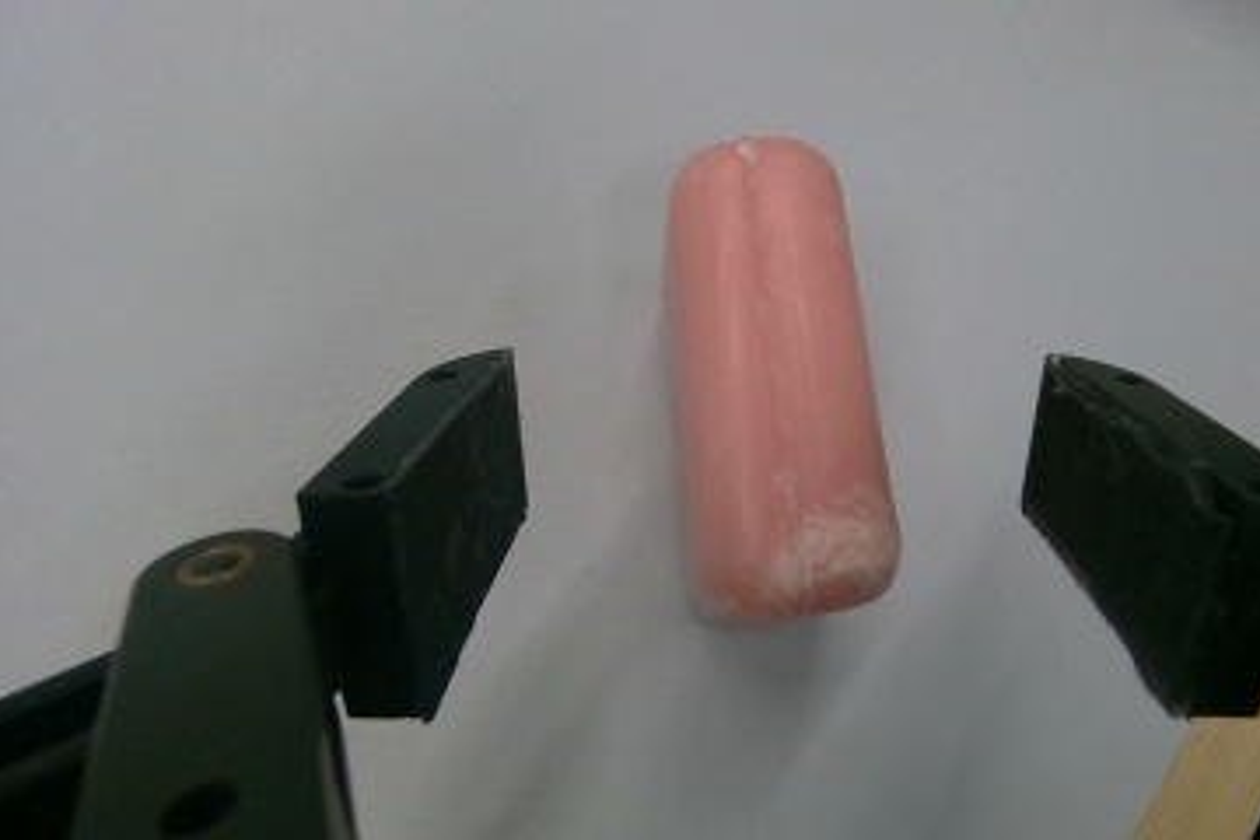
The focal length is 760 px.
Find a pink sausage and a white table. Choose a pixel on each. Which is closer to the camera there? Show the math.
Pink sausage: pixel (775, 376), depth ≈ 11.5 cm
White table: pixel (250, 173), depth ≈ 17.3 cm
Compare the depths: 11.5 < 17.3
Answer: pink sausage
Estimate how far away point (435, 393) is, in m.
0.092
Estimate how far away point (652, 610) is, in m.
0.154
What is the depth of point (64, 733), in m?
0.063
